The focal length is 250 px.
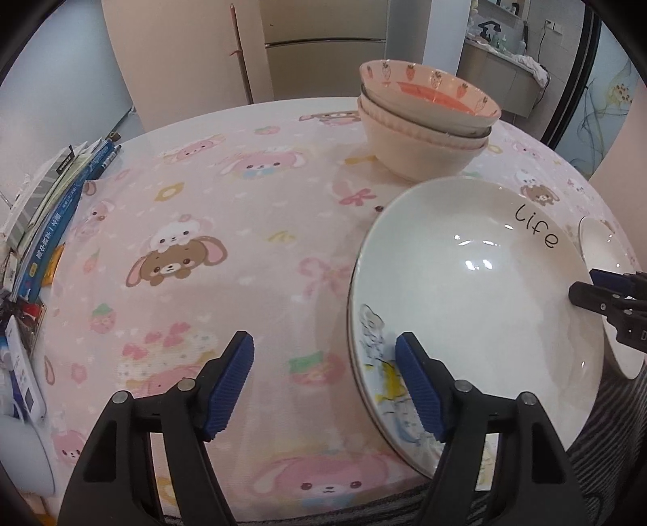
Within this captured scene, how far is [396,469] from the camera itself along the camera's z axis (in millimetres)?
102

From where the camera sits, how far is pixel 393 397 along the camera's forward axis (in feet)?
0.302

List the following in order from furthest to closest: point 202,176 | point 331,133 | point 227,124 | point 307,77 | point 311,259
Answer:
point 307,77 → point 227,124 → point 331,133 → point 202,176 → point 311,259

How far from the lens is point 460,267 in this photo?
150mm

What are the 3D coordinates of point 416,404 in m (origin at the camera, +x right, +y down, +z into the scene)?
(0.037, 0.051, 0.081)

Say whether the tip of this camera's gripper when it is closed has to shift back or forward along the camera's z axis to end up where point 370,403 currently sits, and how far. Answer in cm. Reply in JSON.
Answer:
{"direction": "back", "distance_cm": 4.5}

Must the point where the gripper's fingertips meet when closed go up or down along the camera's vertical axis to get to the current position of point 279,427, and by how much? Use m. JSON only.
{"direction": "down", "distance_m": 0.052}

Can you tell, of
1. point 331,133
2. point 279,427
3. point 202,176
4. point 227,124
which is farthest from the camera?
point 227,124

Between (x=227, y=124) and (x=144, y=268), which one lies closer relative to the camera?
(x=144, y=268)

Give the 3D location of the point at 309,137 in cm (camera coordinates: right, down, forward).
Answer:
(-1.3, -14.4, 24.2)

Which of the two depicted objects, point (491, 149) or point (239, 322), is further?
point (491, 149)

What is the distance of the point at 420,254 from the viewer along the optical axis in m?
0.147

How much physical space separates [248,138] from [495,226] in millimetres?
261

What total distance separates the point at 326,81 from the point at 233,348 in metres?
1.142

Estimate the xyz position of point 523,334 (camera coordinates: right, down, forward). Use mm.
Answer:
(140, 44, 127)

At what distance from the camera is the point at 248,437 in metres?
0.113

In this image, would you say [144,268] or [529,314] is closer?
[529,314]

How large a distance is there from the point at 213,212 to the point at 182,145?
0.154 m

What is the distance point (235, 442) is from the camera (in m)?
0.111

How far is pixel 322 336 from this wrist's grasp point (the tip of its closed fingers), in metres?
0.012

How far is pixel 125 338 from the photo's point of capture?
0.138 meters

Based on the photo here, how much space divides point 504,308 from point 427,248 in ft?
0.239

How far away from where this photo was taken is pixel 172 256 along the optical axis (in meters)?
0.171

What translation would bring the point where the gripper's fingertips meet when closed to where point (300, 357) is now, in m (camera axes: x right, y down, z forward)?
(-0.012, 0.015, 0.006)

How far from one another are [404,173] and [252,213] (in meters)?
0.130

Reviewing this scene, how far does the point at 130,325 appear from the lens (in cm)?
14.3

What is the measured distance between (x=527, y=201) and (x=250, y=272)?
217mm
